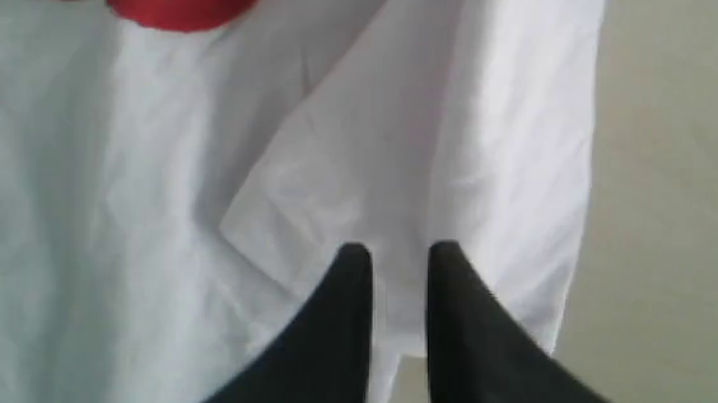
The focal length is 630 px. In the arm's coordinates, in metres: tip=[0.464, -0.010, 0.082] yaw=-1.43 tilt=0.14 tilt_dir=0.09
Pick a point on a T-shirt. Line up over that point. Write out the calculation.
T-shirt: pixel (281, 51)
Where the gripper would land: (398, 167)
Gap right in the picture: about -0.036 m
Gap up in the picture: about 0.035 m
Picture right, in the arm's axes = (cos(yaw), sin(yaw)) = (cos(-1.43), sin(-1.43)) = (0.140, -0.990)
Picture up, in the arm's axes = (-sin(yaw), cos(yaw)) = (0.990, 0.140)
Move = gap right * picture right + gap up * picture up = -0.036 * (0.140, -0.990) + 0.035 * (0.990, 0.140) = (0.030, 0.041) m
New position = tip + move = (0.464, -0.010) + (0.030, 0.041) = (0.494, 0.031) m
Distance to move = sqrt(0.030^2 + 0.041^2) = 0.051 m
Lined up to begin with (within 0.02 m)? 0.051 >= 0.02, so no
